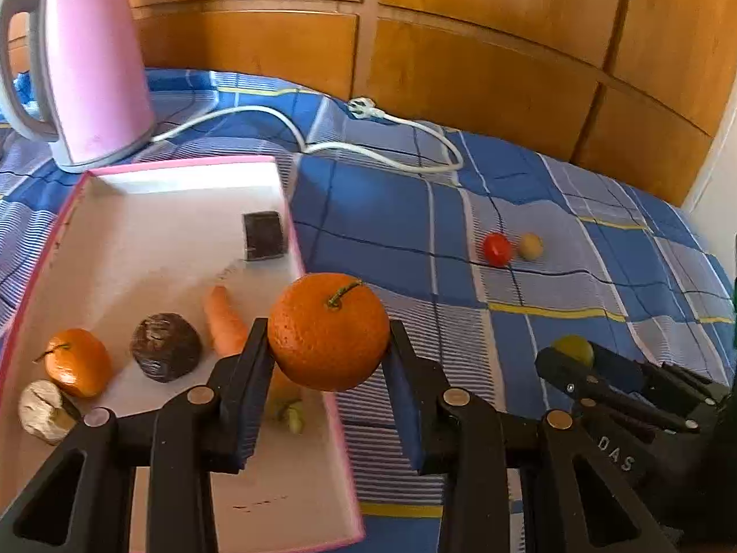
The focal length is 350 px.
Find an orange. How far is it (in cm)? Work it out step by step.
Pixel: (328, 323)
Endpoints: (268, 331), (388, 331)
Size in pixels = 388 − 268 = 120 px
True size ≈ 3.6 cm
Distance from the camera = focal length × true size / size in pixels = 350 × 3.6 / 120 = 10.5 cm
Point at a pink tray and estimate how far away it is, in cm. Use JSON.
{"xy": [139, 238], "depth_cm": 25.3}
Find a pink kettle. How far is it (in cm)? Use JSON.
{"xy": [88, 80], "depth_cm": 27.3}
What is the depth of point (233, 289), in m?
0.23
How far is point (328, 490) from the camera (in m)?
0.14
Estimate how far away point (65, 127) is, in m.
0.28
